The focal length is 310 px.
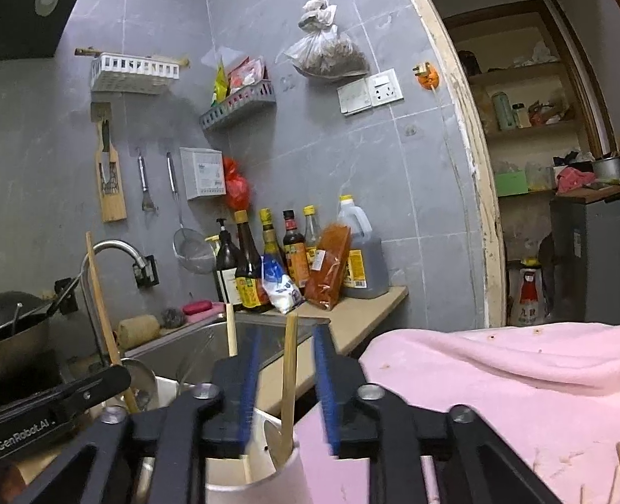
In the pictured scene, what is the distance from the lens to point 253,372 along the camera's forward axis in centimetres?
8.8

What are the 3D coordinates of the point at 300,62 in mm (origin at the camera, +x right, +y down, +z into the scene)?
(-16, -491, 690)

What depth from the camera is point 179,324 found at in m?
0.753

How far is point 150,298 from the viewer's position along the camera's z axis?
75.2 cm

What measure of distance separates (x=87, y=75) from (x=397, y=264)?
102.1 cm

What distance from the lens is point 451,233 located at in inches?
26.73

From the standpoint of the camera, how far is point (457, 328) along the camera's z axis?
707 millimetres

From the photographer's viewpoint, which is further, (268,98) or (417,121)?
(268,98)

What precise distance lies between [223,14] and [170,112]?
0.517m

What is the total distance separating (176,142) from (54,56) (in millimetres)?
505

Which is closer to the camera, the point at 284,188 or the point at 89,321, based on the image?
the point at 89,321

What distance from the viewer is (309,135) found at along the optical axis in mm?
838

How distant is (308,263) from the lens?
87.6 centimetres

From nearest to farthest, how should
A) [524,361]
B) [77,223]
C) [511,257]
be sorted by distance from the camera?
[524,361] < [77,223] < [511,257]

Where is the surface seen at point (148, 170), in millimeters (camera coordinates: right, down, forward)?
(-459, -236, 771)

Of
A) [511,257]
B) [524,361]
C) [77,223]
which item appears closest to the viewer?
[524,361]

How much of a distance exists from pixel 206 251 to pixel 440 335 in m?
0.719

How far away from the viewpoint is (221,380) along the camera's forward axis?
0.084 meters

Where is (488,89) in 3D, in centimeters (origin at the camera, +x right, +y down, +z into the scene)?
(117.5, -103.5, 153.2)

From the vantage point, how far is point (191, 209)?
888mm

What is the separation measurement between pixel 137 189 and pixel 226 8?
32.48 inches

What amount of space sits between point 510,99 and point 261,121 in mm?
1637
